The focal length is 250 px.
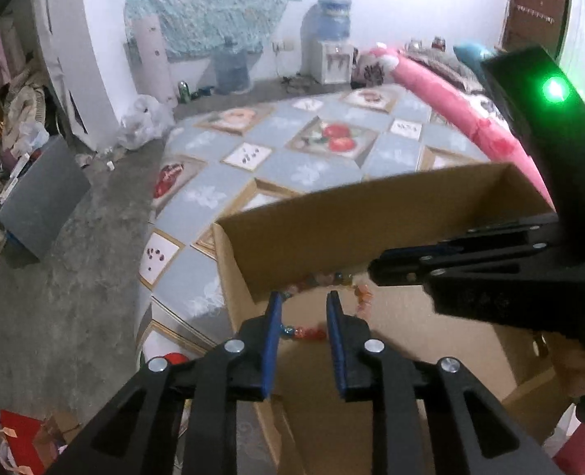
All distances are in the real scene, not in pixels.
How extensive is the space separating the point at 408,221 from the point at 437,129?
32.2 centimetres

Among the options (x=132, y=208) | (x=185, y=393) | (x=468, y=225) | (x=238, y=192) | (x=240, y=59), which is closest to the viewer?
(x=185, y=393)

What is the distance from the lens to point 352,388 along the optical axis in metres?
0.062

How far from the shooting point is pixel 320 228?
0.188 meters

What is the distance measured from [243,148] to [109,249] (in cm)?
87.5

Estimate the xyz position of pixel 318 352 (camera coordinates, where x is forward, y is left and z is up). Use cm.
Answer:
(20.2, -2.1, -10.0)

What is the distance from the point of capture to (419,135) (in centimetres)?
39.7

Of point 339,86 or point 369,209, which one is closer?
point 369,209

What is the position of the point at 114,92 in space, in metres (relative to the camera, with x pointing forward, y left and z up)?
(1.131, 1.174, 0.935)

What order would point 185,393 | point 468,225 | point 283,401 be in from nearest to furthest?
point 185,393 → point 283,401 → point 468,225

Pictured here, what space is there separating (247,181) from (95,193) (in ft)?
4.297

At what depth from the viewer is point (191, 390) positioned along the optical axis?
64 millimetres

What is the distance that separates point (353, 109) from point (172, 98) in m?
1.753

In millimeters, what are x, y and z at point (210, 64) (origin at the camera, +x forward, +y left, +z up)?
(1554, 656, 1344)

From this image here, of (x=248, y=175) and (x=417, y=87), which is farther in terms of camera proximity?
(x=417, y=87)

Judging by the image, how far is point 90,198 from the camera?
1.064 m

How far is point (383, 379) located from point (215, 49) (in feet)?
6.911

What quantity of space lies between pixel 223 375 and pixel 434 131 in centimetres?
50.4

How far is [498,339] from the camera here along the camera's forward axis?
0.614 ft

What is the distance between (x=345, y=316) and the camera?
9.6 cm

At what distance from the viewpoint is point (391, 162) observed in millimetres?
356

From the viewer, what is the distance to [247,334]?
0.087 metres
